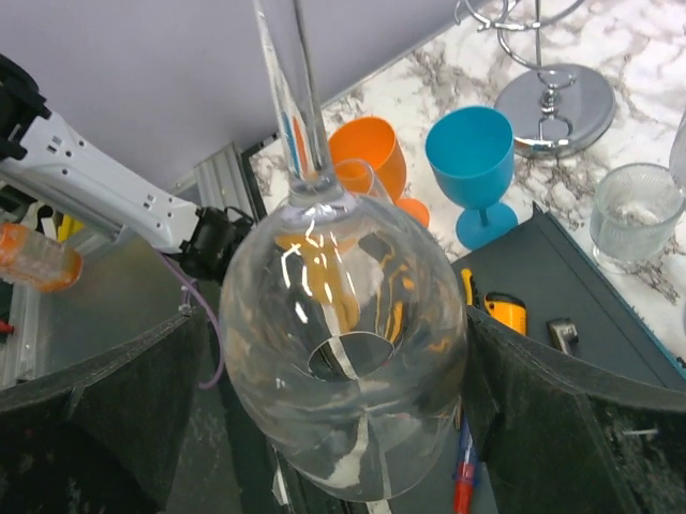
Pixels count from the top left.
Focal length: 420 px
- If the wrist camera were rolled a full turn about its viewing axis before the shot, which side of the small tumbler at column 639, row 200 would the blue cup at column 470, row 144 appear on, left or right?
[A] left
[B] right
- A
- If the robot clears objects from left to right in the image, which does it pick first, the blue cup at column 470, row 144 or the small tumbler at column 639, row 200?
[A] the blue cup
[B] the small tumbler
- A
